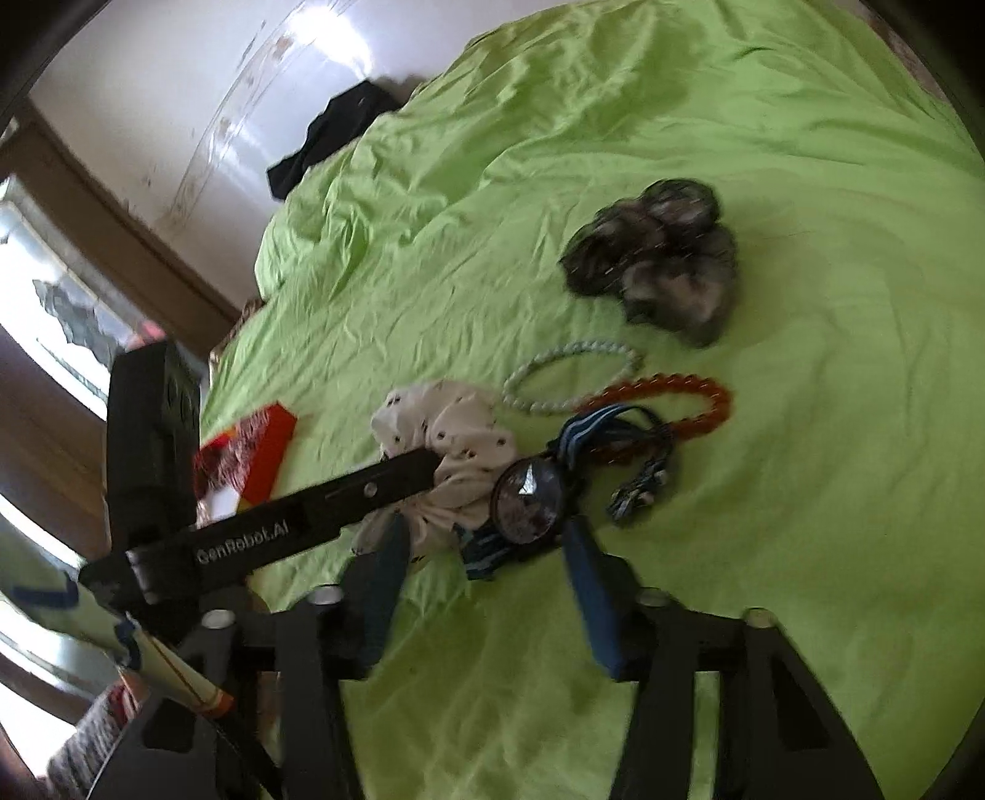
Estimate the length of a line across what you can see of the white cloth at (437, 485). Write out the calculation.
Physical size ≈ 8.0 cm
Edge pixels: (428, 554), (452, 381)
Size in pixels = √((452 - 428)² + (554 - 381)²) = 175 px
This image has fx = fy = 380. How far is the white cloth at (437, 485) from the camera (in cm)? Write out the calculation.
Depth = focal length · physical size / size in pixels = 380 · 8.0 / 175 = 17.4 cm
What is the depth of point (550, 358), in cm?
20.3
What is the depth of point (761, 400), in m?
0.12
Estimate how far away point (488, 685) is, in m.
0.12
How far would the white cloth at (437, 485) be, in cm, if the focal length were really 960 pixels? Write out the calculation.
Depth = focal length · physical size / size in pixels = 960 · 8.0 / 175 = 43.9 cm
